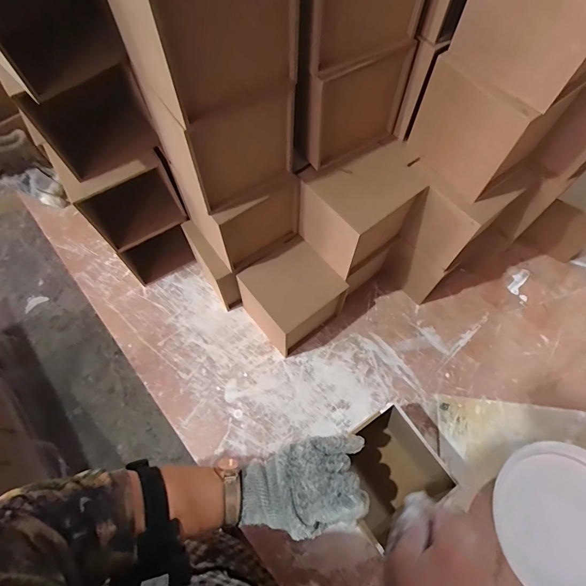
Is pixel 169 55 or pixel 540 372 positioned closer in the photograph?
pixel 169 55

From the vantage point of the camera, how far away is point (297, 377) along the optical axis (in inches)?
21.47

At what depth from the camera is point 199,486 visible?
0.349 meters

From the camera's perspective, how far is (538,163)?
1.395 ft

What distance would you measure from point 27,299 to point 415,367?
1567 millimetres

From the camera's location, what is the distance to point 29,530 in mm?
253

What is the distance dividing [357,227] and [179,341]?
1.113 ft

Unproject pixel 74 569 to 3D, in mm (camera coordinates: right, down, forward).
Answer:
(-163, 206, 272)

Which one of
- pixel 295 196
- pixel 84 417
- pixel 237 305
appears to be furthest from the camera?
pixel 84 417

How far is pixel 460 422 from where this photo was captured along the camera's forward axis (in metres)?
0.515

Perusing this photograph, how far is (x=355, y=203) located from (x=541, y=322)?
398mm

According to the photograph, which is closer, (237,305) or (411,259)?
(411,259)

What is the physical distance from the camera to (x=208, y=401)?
533mm

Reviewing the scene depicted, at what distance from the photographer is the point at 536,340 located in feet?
1.865

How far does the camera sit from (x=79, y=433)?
1.253 m

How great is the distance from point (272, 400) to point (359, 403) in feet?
0.417

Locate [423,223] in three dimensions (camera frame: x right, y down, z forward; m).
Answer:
(0.169, -0.090, 0.469)

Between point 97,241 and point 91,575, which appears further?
point 97,241

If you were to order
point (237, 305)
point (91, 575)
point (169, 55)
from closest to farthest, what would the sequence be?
point (169, 55) < point (91, 575) < point (237, 305)

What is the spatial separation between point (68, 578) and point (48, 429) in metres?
1.235

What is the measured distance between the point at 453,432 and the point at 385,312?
19.7cm

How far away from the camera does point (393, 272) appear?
589mm

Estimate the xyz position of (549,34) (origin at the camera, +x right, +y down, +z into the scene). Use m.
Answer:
(0.199, -0.200, 0.282)
